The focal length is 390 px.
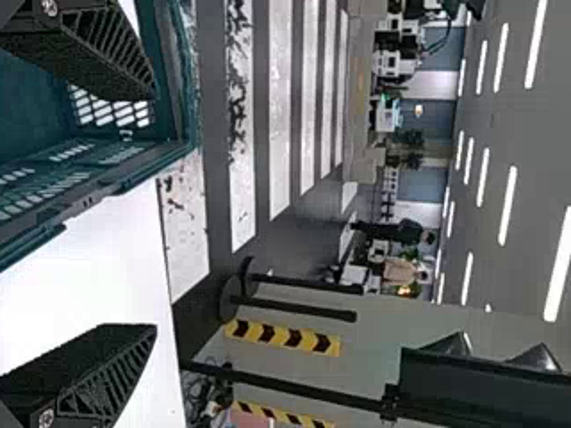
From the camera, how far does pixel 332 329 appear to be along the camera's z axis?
265.6 centimetres

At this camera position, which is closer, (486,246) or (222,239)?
(222,239)

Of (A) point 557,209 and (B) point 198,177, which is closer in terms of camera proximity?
(B) point 198,177

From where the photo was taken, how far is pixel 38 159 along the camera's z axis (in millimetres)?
388

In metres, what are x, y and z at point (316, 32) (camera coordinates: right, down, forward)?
(0.344, -1.970, 4.164)

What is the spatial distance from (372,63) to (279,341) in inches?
265.02

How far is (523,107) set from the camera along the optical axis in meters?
5.490

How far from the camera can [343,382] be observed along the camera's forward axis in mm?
2524

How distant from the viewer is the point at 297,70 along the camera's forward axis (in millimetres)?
3672

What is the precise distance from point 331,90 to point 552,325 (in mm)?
3729

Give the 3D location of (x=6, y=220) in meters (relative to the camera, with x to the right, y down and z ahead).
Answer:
(-0.184, 0.004, 0.263)

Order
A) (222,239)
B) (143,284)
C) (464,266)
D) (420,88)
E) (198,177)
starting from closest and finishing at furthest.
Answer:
(143,284), (198,177), (222,239), (464,266), (420,88)

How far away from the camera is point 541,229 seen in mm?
4313

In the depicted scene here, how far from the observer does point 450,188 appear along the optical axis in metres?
12.892

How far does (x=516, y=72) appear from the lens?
605.7cm

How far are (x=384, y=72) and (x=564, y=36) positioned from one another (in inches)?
177.91

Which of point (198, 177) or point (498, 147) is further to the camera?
point (498, 147)

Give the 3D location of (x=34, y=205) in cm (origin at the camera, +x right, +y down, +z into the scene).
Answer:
(-17.8, -0.6, 28.2)

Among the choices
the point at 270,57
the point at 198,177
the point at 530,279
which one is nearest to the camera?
the point at 198,177

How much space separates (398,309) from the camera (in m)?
2.897

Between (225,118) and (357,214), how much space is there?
7.082 m

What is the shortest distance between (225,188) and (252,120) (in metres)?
0.607

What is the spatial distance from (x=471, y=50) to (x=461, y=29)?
7.383 ft
